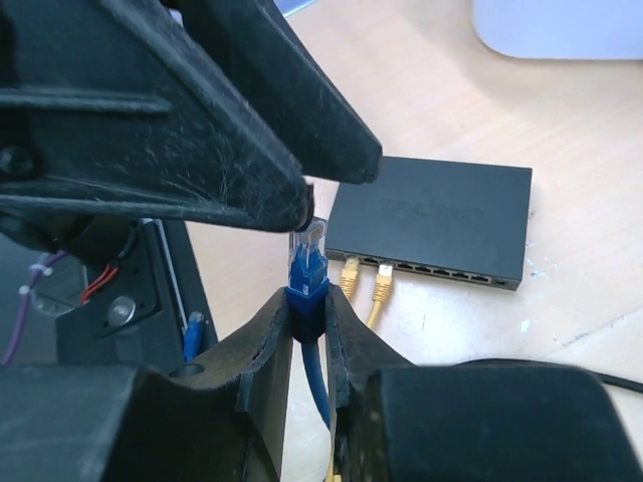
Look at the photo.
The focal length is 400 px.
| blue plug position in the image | column 306, row 261 |
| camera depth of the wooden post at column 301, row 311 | Wooden post not found |
